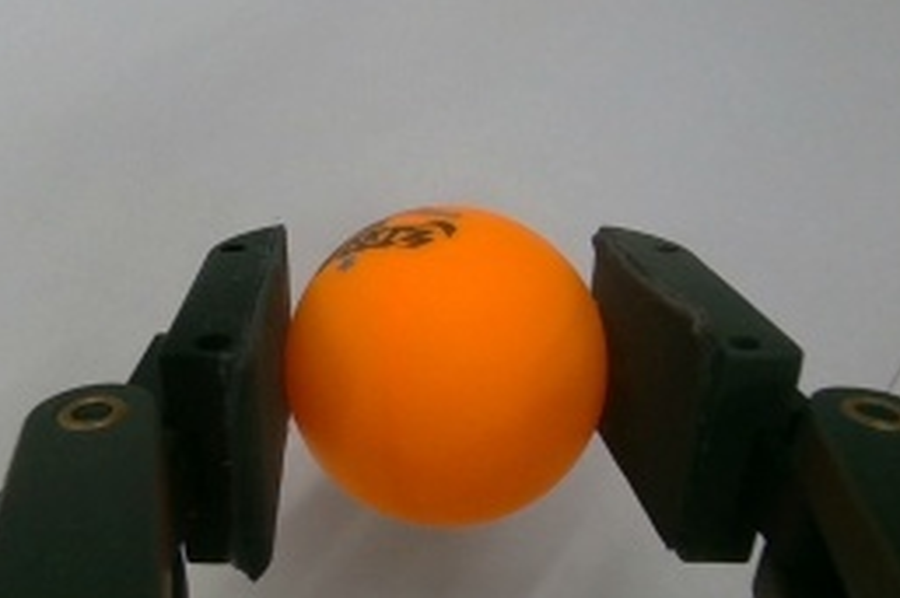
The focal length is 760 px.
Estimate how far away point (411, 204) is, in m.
0.155
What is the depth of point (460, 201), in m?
0.156
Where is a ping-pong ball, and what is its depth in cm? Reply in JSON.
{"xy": [446, 361], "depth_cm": 9.4}
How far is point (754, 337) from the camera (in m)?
0.082
